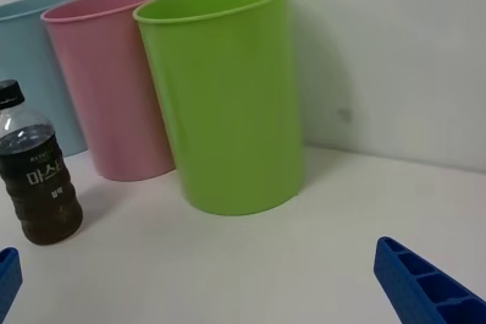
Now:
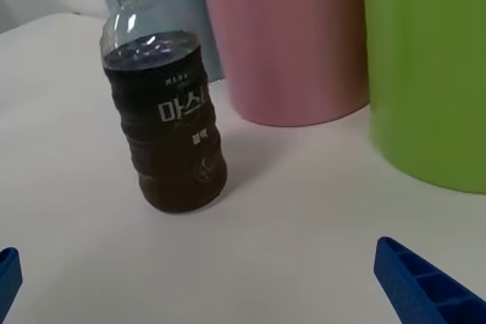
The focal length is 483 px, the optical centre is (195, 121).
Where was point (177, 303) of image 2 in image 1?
[40, 298]
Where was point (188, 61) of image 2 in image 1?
[45, 145]
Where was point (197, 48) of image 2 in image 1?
[52, 136]
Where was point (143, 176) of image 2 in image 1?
[22, 222]
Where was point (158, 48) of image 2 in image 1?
[25, 138]
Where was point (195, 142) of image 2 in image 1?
[54, 196]
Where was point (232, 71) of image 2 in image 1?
[92, 145]
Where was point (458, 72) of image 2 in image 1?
[201, 146]
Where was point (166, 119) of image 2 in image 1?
[33, 182]
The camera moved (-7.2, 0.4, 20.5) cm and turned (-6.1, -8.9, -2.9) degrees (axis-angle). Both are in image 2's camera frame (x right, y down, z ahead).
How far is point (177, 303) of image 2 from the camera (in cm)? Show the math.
In image 1: (40, 298)
Lens distortion: small
With the camera's turn undone = (40, 298) rotated by (6.1, 8.9, 2.9) degrees = (116, 231)
Parallax in y = 231 − 303 = -72 px
Pixels from centre = 231 − 121 = 110 px
Depth = (focal length × move down − pixels from centre × move ahead) ÷ parallax = (483 × 0.4 − 110 × 20.5) ÷ (-72) = (193.2 − 2255) ÷ (-72) = -2061.8 ÷ (-72) = 28.6 cm
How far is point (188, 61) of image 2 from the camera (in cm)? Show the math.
In image 1: (45, 145)
Lens distortion: small
With the camera's turn undone = (45, 145) rotated by (6.1, 8.9, 2.9) degrees = (124, 88)
Parallax in x = 124 − 188 = -64 px
Pixels from centre = 124 − 195 = -71 px
Depth = (focal length × move right − pixels from centre × move ahead) ÷ parallax = (483 × (-7.2) − (-71) × 20.5) ÷ (-64) = (-3477.6 − (-1455.5)) ÷ (-64) = -2022.1 ÷ (-64) = 31.6 cm
